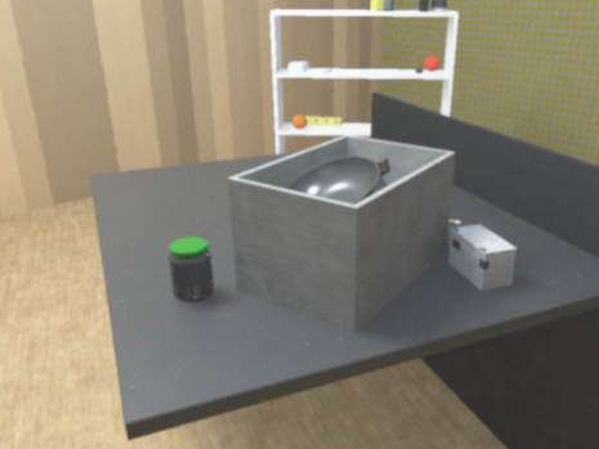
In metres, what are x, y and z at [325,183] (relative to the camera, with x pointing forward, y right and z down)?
(1.088, 0.050, -0.080)

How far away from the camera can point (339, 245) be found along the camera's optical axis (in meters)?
0.876

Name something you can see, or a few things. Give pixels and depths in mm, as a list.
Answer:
- jar [191,269]: 996 mm
- box [482,256]: 1014 mm

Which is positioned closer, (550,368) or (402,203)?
(402,203)

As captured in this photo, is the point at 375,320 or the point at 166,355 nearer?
the point at 166,355

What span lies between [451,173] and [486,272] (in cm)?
22.1

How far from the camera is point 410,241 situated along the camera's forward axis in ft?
3.357

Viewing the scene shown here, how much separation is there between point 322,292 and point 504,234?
0.558 m

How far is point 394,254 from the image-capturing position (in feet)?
3.214

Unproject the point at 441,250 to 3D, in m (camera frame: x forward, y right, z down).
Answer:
(1.168, 0.300, 0.055)

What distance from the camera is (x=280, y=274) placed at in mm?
978

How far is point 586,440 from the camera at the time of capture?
1251mm

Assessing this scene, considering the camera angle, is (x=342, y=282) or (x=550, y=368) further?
(x=550, y=368)

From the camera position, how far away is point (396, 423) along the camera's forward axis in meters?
1.658

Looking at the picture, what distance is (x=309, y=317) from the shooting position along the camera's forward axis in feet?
3.170

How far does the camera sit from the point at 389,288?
0.994m

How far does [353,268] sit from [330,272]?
4.8 centimetres

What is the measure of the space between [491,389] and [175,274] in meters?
1.035
